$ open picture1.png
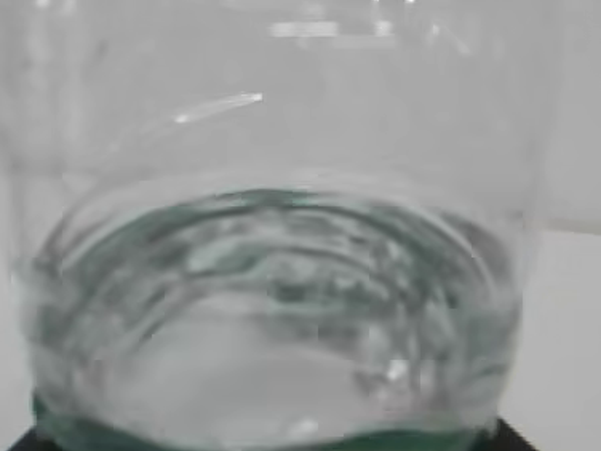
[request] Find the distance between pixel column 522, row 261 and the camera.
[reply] 50.3 centimetres
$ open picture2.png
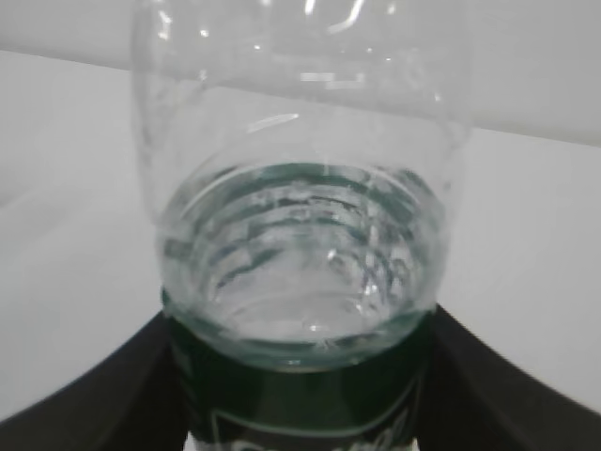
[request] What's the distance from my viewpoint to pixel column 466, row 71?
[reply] 45.1 centimetres
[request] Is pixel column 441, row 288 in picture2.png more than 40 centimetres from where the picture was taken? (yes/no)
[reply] no
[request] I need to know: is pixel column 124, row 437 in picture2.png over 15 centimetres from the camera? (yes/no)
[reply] no
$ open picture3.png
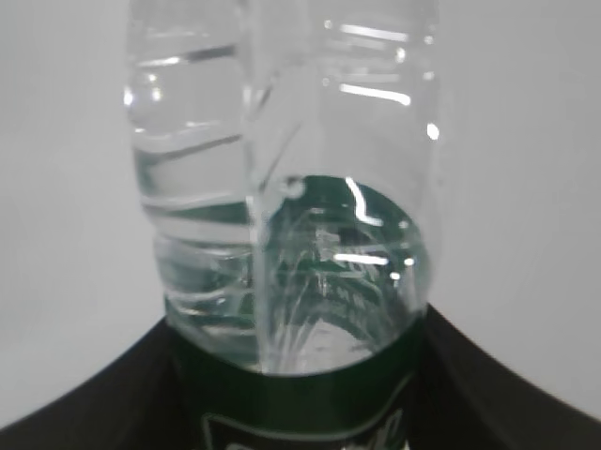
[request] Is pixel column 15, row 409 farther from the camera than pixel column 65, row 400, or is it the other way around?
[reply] pixel column 15, row 409
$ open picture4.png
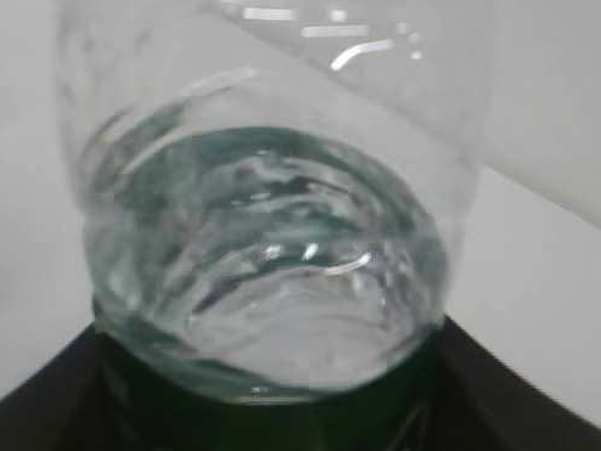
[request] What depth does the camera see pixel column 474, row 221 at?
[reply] 47.5 centimetres
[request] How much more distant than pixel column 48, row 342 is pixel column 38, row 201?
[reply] 5.3 centimetres
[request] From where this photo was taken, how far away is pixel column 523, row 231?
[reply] 49.4 centimetres
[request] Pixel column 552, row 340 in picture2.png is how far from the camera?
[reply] 25.7 centimetres
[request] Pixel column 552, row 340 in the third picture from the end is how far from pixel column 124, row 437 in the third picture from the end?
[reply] 25.4 centimetres
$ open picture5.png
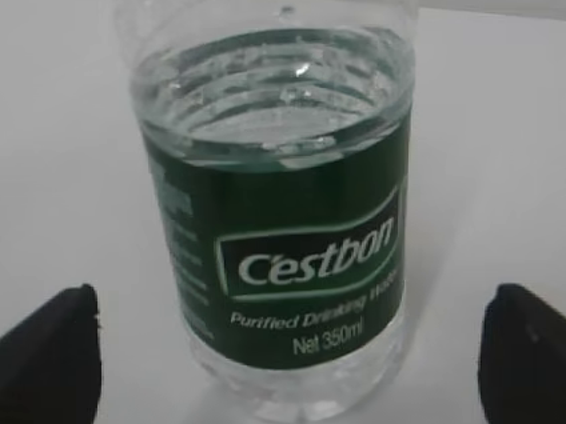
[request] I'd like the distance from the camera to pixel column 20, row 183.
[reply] 26.0 centimetres
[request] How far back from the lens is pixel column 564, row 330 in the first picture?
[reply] 44.3 centimetres
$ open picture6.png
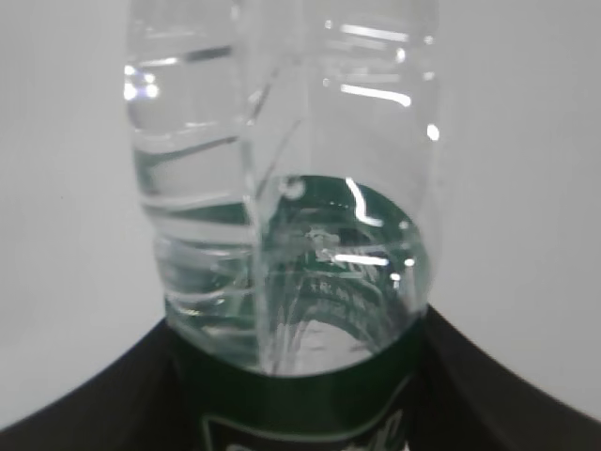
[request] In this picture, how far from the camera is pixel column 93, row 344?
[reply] 36.1 centimetres
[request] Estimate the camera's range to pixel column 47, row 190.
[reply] 30.6 centimetres
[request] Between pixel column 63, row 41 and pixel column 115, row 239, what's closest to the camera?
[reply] pixel column 63, row 41
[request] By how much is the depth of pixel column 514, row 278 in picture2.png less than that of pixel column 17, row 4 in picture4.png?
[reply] 13.6 centimetres
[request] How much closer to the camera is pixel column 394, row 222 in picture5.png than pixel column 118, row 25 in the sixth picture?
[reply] 25.6 centimetres
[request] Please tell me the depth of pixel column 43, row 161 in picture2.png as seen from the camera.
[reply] 44.4 centimetres
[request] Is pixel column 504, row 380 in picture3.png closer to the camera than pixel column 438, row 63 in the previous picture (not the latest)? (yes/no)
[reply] yes
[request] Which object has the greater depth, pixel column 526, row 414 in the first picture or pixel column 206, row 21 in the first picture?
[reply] pixel column 206, row 21 in the first picture
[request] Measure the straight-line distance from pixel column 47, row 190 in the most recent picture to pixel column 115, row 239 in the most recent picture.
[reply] 9.6 centimetres
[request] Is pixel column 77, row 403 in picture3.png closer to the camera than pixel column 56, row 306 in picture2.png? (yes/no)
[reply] yes
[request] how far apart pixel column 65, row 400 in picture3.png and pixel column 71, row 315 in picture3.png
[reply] 29.0 centimetres
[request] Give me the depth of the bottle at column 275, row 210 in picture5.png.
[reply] 12.2 centimetres
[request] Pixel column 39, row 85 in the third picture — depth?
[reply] 29.1 centimetres
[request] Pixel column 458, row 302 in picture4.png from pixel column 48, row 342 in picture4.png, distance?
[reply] 25.0 centimetres
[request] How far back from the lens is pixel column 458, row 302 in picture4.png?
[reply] 39.3 centimetres
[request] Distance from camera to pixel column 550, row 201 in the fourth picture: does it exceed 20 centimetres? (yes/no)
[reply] yes
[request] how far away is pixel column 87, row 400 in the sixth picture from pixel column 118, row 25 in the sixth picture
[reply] 39.2 centimetres
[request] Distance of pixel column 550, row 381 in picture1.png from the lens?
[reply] 40.3 centimetres
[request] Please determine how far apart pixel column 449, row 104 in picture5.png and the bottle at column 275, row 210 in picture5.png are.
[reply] 17.9 centimetres
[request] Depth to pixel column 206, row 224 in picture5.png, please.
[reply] 12.8 centimetres
